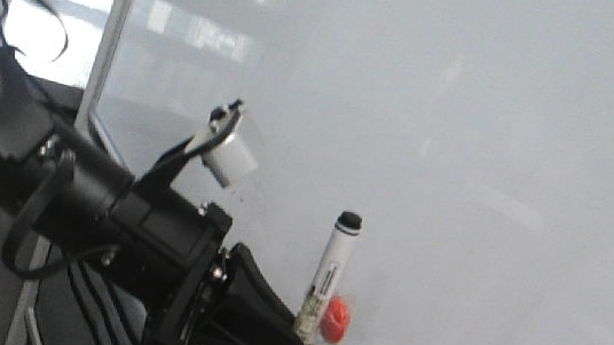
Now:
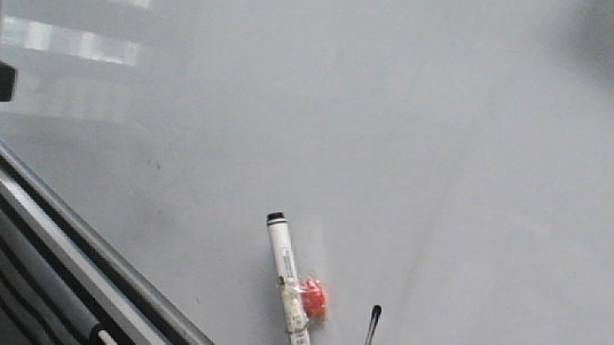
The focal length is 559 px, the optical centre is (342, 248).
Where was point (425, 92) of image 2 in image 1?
[526, 212]
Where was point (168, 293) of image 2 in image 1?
hidden
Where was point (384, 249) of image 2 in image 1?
out of view
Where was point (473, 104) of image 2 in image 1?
[576, 241]
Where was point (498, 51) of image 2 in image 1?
out of view
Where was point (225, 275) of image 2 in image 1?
hidden
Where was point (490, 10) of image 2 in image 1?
out of view
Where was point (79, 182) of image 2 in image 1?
hidden
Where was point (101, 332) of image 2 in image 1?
hidden
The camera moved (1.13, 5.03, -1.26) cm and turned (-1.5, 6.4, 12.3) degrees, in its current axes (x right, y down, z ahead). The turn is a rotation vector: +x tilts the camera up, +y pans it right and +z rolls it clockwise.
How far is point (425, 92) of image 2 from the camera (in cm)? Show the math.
In image 1: (526, 212)
Lens distortion: small
Corrected for the turn = (526, 212) rotated by (1.5, -6.4, -12.3) degrees = (447, 168)
Disparity in y = 168 - 92 = 76 px
Pixels from centre = 168 - 248 = -80 px
Depth = (focal length · move down - pixels from centre · move ahead) / disparity = (559 · 5.03 - (-80) · (-1.26)) / 76 = (2811.77 - 100.8) / 76 = 2710.97 / 76 = 35.7 cm
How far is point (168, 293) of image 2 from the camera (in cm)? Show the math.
In image 1: hidden, so can't triangulate
Depth ≈ 57.1 cm
